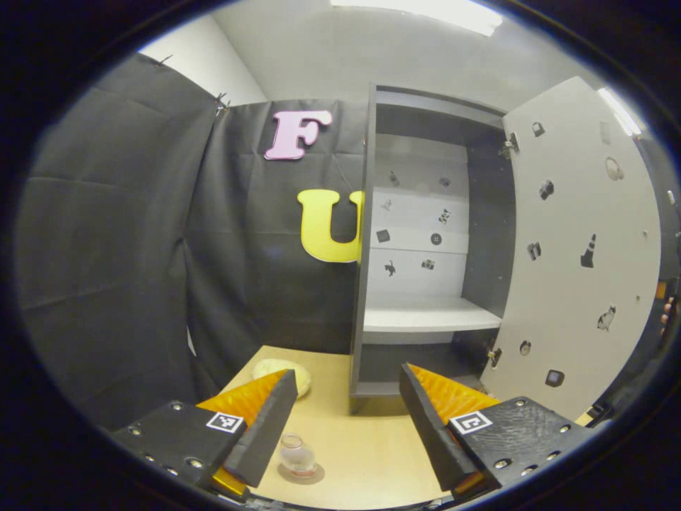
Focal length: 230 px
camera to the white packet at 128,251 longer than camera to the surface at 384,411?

I don't see any white packet in this image.

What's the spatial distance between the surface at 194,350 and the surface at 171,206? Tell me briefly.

~73.4 cm

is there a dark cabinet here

Yes.

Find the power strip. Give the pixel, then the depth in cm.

I don't see the power strip anywhere in the frame.

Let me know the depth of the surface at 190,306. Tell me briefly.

The surface at 190,306 sits about 79.0 cm away.

